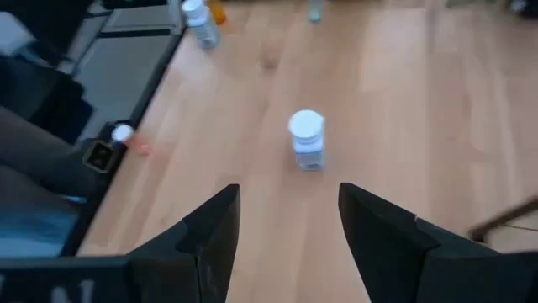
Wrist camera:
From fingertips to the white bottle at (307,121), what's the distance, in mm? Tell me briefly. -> 221 mm in a straight line.
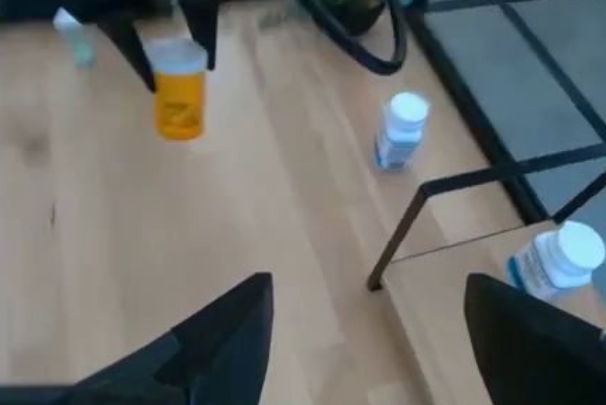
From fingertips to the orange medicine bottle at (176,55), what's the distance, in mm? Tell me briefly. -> 277 mm in a straight line.
